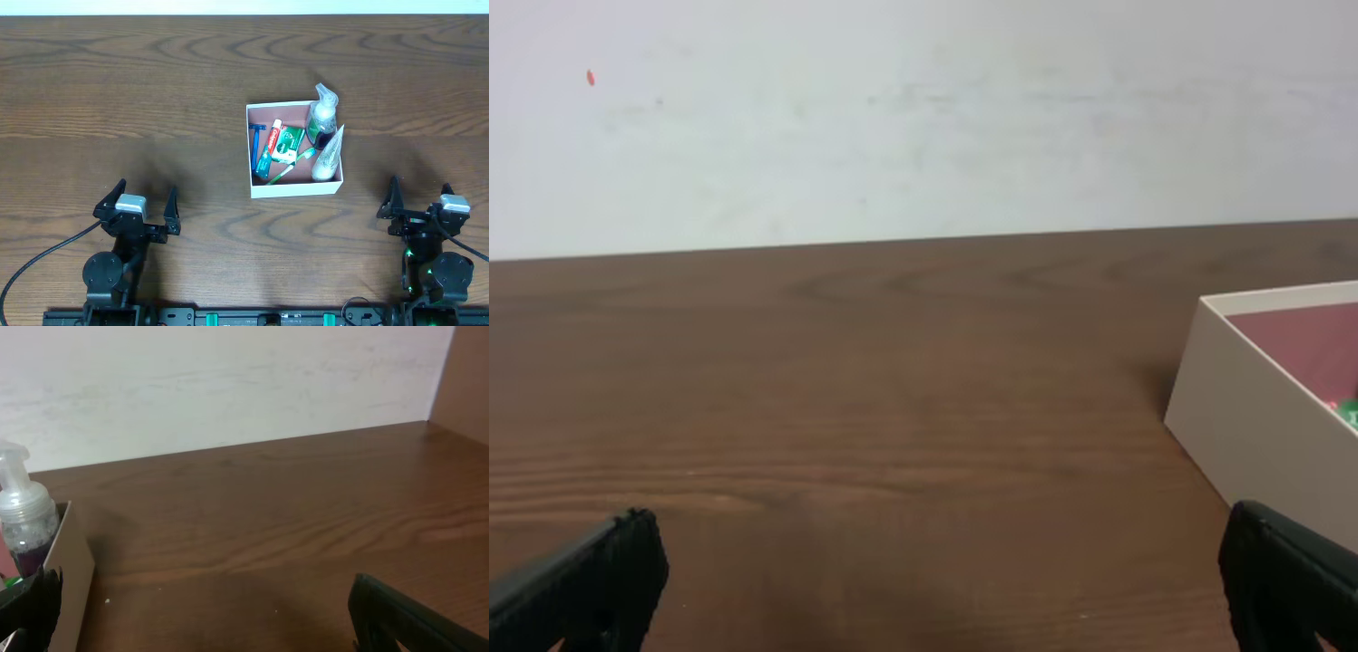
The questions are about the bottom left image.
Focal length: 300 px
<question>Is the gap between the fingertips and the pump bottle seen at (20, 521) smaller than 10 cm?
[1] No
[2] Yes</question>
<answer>1</answer>
